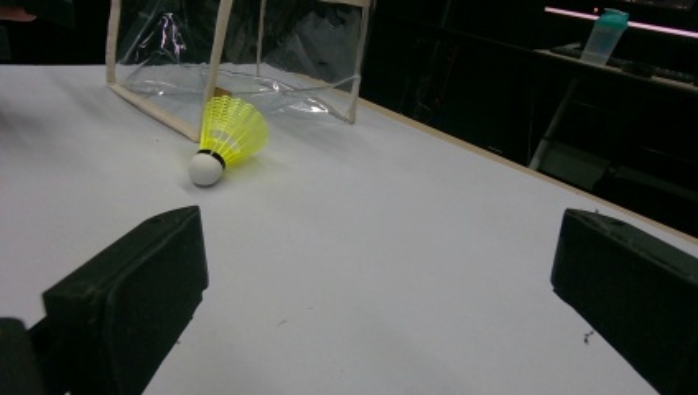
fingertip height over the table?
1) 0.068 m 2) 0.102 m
2
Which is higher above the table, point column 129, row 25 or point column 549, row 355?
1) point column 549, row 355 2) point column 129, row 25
2
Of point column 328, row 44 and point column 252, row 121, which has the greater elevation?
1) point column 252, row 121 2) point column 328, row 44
2
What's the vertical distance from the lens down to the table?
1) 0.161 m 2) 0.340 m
1
